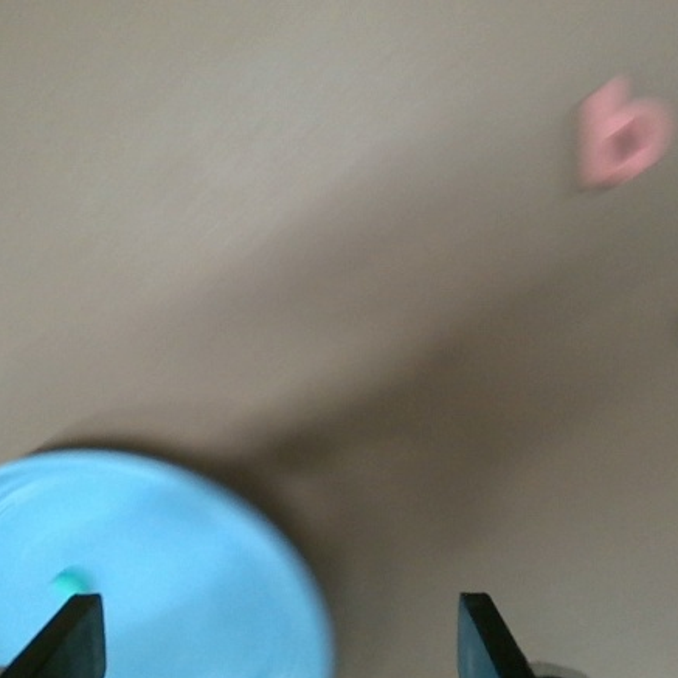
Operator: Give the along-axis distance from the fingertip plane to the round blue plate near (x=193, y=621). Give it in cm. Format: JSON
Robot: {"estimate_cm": 10.8}
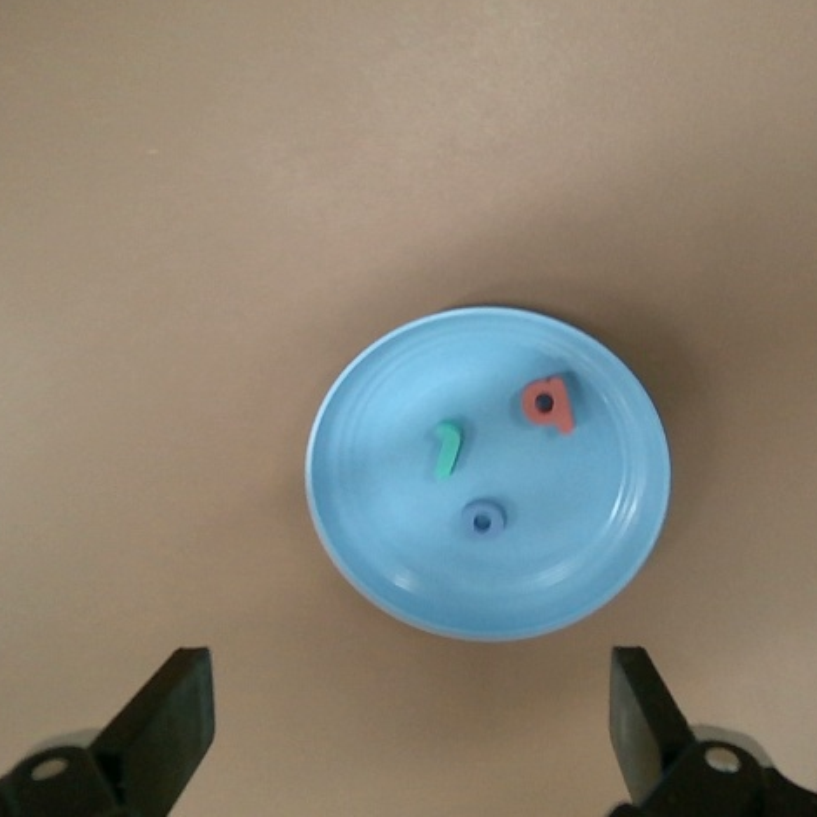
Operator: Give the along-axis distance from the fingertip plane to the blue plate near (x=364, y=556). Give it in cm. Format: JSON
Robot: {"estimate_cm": 22.6}
